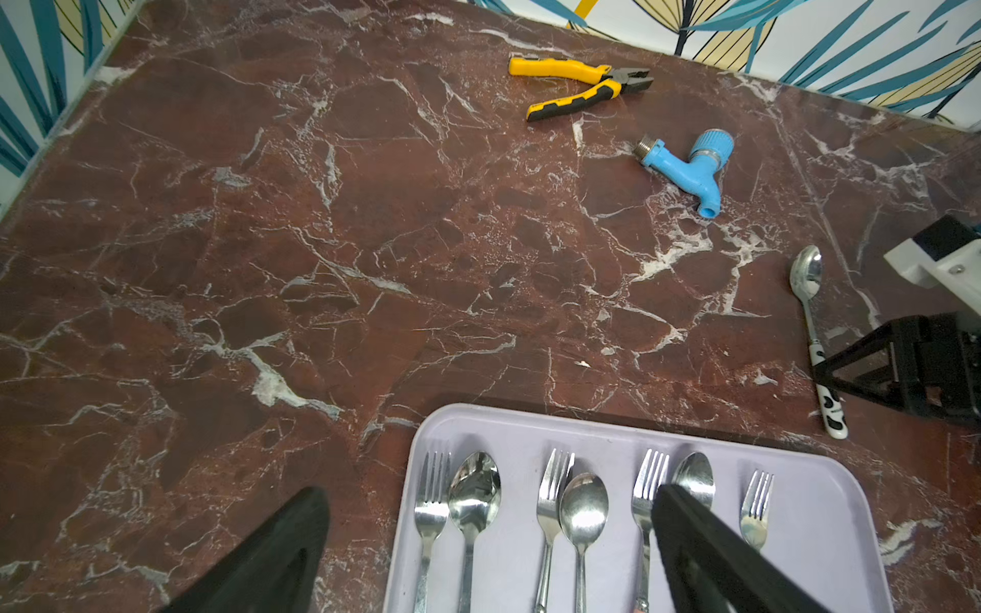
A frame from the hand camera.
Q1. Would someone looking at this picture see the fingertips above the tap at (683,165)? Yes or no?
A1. No

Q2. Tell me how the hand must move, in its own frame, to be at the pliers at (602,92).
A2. 5.1 inches to the right / 4.5 inches up / 15.4 inches forward

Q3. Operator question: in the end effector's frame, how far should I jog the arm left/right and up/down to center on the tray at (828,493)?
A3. 11.5 inches to the right / 7.2 inches down

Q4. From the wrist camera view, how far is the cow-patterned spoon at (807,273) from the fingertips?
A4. ~16.7 inches

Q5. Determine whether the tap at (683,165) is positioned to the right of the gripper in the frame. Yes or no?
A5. Yes

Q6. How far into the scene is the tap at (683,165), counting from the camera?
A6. ~14.5 inches

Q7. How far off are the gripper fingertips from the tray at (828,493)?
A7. ~14.6 inches

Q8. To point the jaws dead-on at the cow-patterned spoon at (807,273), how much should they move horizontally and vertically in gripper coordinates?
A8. 12.9 inches to the right / 1.8 inches down

